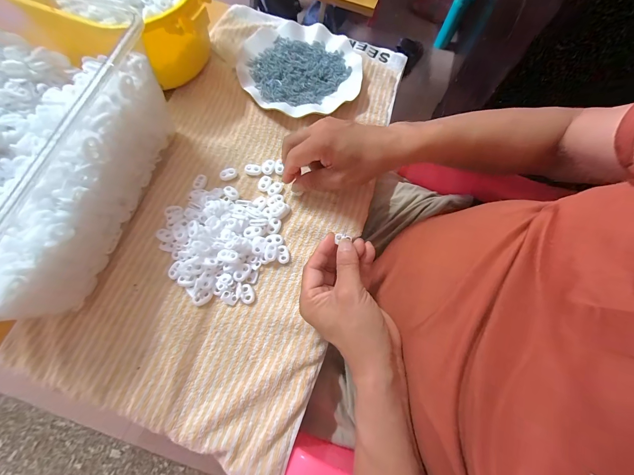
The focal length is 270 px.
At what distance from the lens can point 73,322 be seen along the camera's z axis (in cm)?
28.5

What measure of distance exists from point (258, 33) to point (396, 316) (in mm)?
449

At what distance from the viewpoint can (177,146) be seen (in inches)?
14.50

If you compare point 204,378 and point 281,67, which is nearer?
point 204,378

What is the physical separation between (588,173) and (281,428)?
439mm

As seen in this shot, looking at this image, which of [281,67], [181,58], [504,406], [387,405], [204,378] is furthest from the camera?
[281,67]

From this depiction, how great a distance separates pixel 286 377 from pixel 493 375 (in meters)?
0.187

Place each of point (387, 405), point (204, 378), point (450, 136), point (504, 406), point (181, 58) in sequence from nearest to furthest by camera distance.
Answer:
point (504, 406) → point (387, 405) → point (204, 378) → point (450, 136) → point (181, 58)

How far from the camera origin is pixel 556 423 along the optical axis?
6.37 inches

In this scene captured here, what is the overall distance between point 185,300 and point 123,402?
0.360ft

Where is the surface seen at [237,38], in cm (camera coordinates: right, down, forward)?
(-12.9, -32.4, 43.6)

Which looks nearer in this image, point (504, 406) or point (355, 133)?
point (504, 406)

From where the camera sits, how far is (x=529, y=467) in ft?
0.533

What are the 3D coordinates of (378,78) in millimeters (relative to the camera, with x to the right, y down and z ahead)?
(98, -255, 430)

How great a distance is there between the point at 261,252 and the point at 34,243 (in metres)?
0.191

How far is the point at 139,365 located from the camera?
0.277 meters

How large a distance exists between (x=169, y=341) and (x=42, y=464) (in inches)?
29.91

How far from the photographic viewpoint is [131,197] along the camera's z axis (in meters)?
0.306

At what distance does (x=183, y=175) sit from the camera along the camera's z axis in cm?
35.7

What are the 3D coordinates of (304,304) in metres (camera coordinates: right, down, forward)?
(-0.012, 0.066, 0.262)

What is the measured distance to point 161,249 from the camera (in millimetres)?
317

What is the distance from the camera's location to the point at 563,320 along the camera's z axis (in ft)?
0.606

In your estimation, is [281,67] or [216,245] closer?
[216,245]
